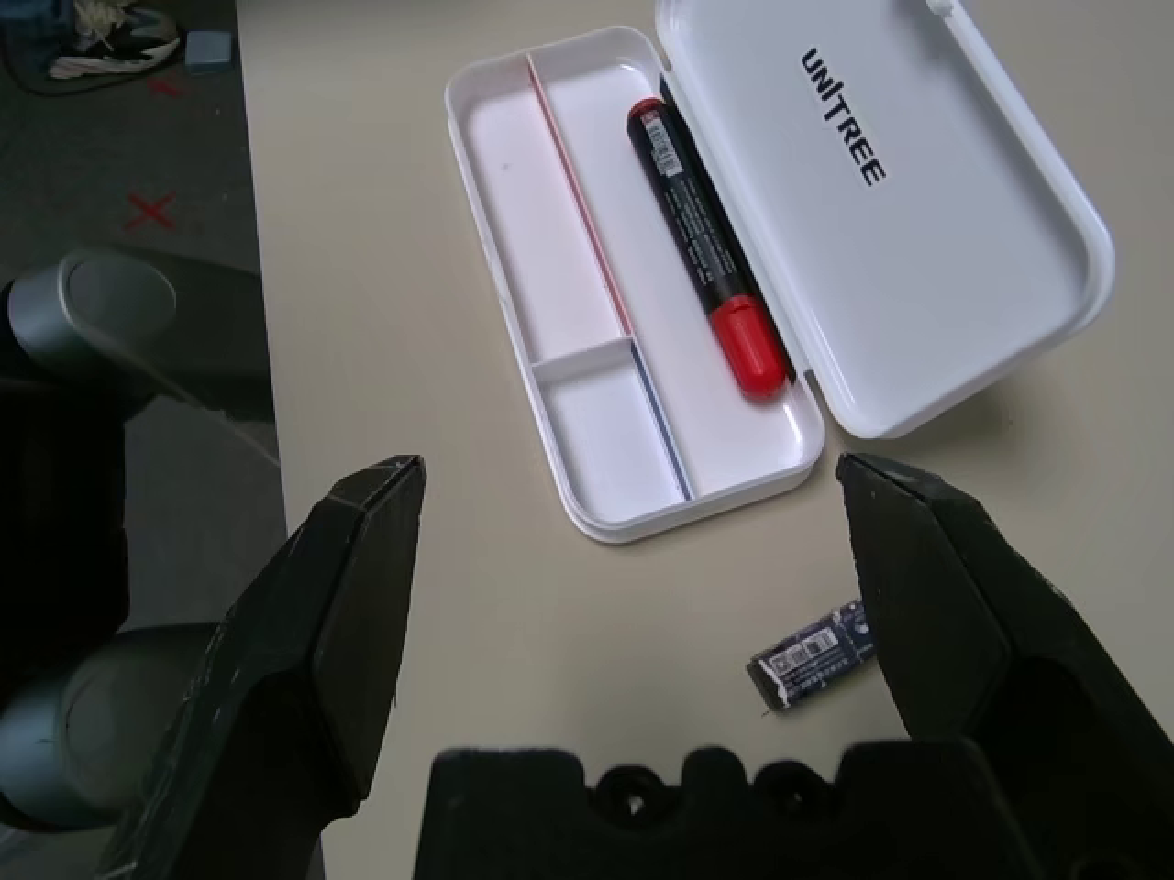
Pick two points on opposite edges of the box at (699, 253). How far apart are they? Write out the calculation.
Physical span ~ 16.5 cm
Edge pixels: (505, 318), (1048, 137)
Span in the image = sqrt((1048 - 505)**2 + (318 - 137)**2) = 572 px
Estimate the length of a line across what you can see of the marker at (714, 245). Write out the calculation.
Physical span ~ 1.8 cm
Edge pixels: (685, 258), (732, 238)
Span in the image = sqrt((732 - 685)**2 + (258 - 238)**2) = 51 px
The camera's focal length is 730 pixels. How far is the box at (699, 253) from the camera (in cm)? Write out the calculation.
Distance = focal length * physical span / span in the image = 730 * 16.5 / 572 = 21.1 cm
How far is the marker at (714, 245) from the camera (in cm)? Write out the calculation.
Distance = focal length * physical span / span in the image = 730 * 1.8 / 51 = 25.8 cm
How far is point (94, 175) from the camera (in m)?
1.213
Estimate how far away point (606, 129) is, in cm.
28.6
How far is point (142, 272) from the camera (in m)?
0.429
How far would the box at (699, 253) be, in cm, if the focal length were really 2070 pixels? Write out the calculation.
Distance = focal length * physical span / span in the image = 2070 * 16.5 / 572 = 59.7 cm
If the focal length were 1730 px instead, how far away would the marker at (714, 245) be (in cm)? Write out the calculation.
Distance = focal length * physical span / span in the image = 1730 * 1.8 / 51 = 61.1 cm
